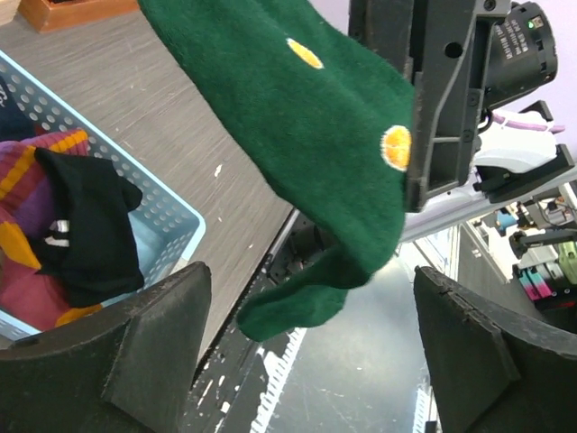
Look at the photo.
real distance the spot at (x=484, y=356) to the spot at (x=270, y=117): 0.088 m.
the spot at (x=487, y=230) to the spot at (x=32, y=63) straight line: 1.462 m.
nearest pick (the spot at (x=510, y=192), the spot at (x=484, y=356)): The spot at (x=484, y=356).
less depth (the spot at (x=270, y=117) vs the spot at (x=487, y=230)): The spot at (x=270, y=117).
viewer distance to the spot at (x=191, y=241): 0.480 m.
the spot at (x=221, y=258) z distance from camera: 0.608 m.
